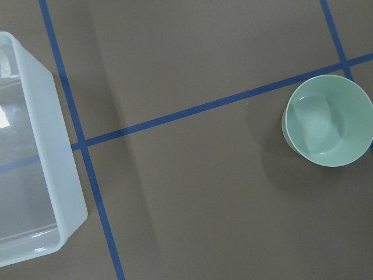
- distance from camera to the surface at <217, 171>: 0.385 meters
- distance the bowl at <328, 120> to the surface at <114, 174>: 0.316 meters
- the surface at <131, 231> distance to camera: 0.378 meters
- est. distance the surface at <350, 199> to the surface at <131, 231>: 0.316 meters
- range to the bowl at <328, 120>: 0.393 meters
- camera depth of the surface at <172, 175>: 0.384 meters
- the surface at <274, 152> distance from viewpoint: 0.389 meters
